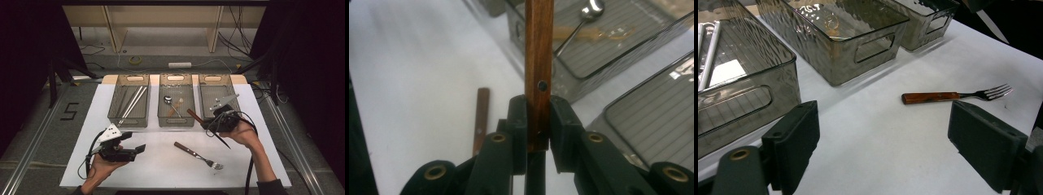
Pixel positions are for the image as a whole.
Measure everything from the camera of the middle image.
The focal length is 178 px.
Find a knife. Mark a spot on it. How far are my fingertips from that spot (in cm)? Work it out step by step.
Where the fingertips would meet: pixel (535, 107), depth ≈ 11.2 cm
Knife: pixel (538, 53), depth ≈ 8.3 cm
Forward = object depth − fingertip depth = 8.3 − 11.2 = -2.9 cm
Right of the fingertips ≈ -0.1 cm
Down from the fingertips ≈ -2.7 cm
Total distance = √(forward² + right² + down²) = √((-2.9)² + (-0.1)² + (-2.7)²) = 4.0 cm
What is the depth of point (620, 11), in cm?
30.5
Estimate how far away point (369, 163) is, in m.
0.218
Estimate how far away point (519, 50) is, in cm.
27.9
